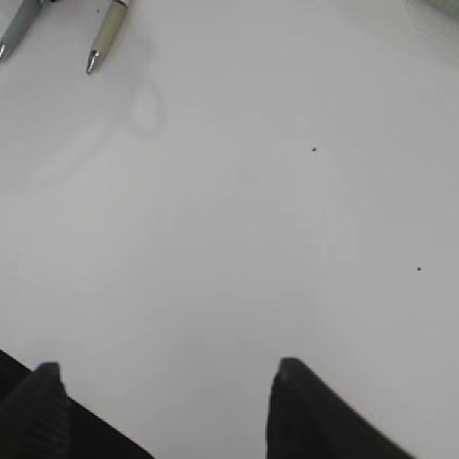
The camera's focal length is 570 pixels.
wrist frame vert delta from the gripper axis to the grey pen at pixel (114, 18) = Up: 0.059 metres.
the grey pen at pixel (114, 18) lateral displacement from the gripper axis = Left: 0.028 metres.
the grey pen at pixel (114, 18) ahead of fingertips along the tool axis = 0.346 metres.
